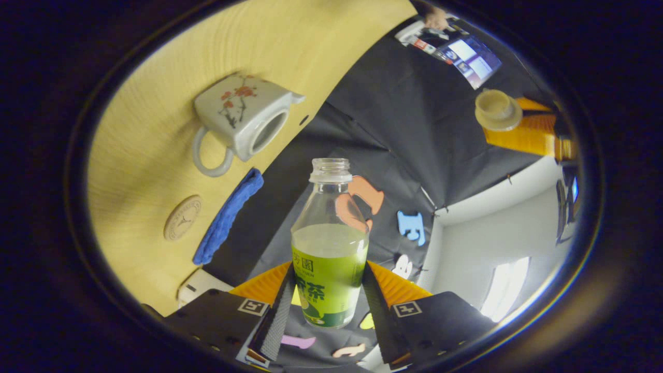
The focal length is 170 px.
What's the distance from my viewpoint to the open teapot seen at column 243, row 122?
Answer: 79 millimeters.
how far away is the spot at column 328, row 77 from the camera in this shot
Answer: 430 millimeters.
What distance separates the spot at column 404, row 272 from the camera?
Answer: 1060 millimeters.
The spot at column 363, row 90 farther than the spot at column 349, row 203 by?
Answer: 663 millimeters.
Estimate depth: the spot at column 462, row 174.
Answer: 1021 millimeters.
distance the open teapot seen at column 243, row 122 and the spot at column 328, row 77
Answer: 518 millimeters.
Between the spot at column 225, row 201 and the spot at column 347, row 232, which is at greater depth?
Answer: The spot at column 225, row 201.
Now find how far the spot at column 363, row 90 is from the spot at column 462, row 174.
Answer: 1023 millimeters.
